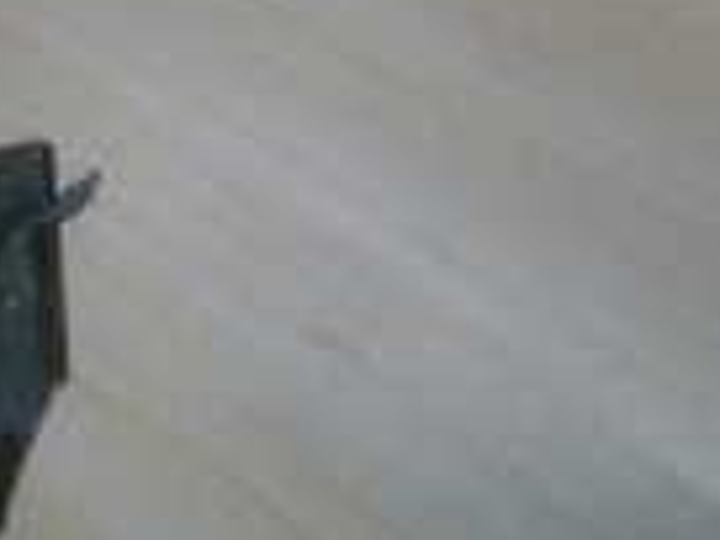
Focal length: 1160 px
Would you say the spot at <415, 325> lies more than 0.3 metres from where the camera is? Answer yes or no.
No
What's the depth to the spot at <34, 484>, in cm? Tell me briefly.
The z-distance from the camera to the spot at <34, 484> is 14.8 centimetres.
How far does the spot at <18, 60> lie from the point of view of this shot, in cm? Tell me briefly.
The camera sees the spot at <18, 60> at a depth of 18.2 centimetres.
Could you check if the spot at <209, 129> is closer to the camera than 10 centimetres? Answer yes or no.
No
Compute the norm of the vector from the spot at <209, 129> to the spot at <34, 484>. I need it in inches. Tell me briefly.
distance from the spot at <209, 129> to the spot at <34, 484> is roughly 2.2 inches
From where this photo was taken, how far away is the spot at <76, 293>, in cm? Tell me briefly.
The spot at <76, 293> is at a depth of 16.0 centimetres.
